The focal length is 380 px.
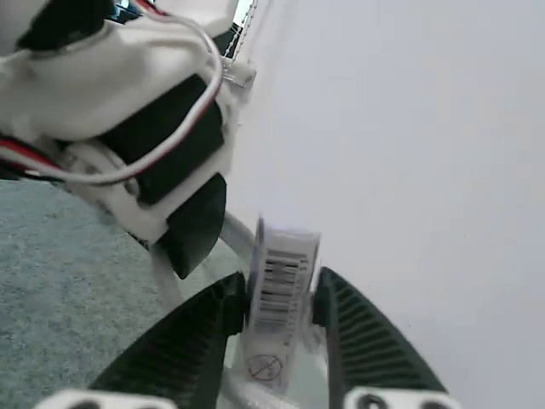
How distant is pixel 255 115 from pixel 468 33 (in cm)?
27.8

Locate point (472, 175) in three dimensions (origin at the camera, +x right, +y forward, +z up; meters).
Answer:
(0.188, 0.379, 0.029)

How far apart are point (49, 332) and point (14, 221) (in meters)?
0.156

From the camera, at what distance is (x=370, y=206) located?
1.433 ft

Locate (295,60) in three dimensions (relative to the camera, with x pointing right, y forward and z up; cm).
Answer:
(2.0, 50.9, 19.2)

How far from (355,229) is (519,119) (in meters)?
0.194

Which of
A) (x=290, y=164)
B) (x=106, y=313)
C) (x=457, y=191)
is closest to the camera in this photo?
(x=106, y=313)

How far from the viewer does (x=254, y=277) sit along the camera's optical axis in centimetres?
11.9

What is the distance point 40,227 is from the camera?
1.269 feet

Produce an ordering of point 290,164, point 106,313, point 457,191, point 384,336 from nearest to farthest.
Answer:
point 384,336
point 106,313
point 457,191
point 290,164

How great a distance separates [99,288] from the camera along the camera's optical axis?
1.118 feet

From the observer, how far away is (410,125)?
41.6 centimetres

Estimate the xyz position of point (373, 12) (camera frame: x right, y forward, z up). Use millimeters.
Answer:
(107, 446, 223)

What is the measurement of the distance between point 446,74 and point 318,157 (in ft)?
0.543

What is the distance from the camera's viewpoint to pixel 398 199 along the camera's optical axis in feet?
1.375

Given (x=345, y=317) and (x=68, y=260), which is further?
(x=68, y=260)

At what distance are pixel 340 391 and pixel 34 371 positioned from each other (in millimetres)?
251

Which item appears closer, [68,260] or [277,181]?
[68,260]

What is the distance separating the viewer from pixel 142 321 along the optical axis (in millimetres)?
325

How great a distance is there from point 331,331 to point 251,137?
473mm

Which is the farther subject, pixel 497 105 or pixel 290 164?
pixel 290 164

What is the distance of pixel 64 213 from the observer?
1.394 feet

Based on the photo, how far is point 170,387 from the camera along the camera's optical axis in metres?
0.079
